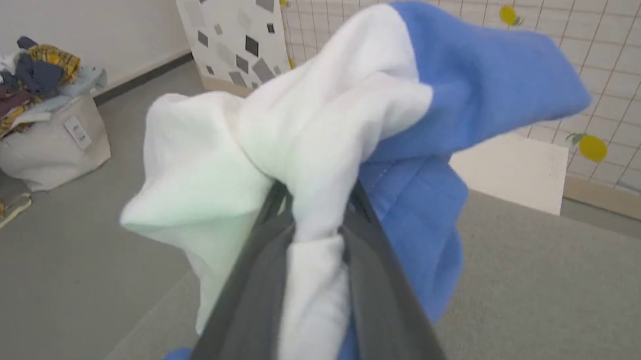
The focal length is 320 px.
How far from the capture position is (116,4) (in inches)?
51.81

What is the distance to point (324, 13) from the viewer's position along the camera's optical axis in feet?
2.82

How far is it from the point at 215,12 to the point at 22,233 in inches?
36.44

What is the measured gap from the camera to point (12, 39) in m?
1.07

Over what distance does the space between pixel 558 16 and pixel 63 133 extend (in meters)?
1.33

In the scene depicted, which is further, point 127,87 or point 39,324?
point 127,87

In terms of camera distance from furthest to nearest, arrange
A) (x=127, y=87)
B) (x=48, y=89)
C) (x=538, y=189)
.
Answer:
(x=127, y=87)
(x=48, y=89)
(x=538, y=189)

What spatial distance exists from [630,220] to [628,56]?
400 mm

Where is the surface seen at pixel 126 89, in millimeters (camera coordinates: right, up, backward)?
(-967, 452, -1512)

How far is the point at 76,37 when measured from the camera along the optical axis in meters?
1.24

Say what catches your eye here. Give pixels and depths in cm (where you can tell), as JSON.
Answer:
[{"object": "soft white-and-royal-blue cloth garment", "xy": [344, 104]}, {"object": "white fabric bin", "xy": [47, 150], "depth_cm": 94.3}]

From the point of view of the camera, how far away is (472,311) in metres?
0.27

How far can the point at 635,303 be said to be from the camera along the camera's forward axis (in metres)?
0.27

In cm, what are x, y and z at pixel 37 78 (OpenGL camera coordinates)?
(-81.9, 29.1, -84.9)

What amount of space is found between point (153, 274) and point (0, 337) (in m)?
0.35

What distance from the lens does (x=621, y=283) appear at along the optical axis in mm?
279

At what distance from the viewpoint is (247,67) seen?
3.804 ft

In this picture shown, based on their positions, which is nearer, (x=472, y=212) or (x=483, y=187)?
(x=472, y=212)
